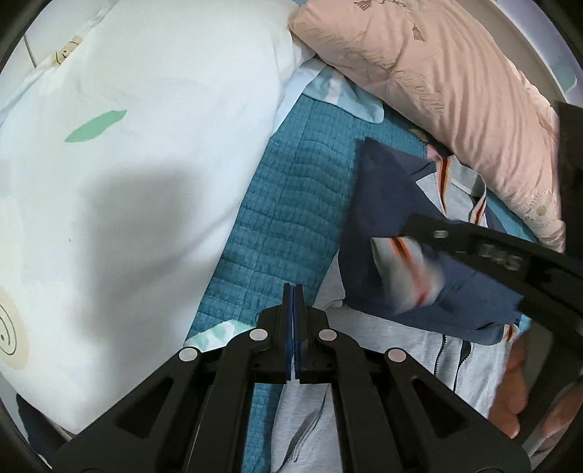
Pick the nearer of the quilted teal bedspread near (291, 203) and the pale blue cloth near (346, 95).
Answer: quilted teal bedspread
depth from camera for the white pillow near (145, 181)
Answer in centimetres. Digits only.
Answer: 14.2
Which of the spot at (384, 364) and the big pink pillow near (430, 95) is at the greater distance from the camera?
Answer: big pink pillow near (430, 95)
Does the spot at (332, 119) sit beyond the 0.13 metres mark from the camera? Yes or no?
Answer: yes
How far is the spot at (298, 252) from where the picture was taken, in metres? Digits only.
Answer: 0.234
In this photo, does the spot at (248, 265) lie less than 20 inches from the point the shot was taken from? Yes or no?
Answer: yes
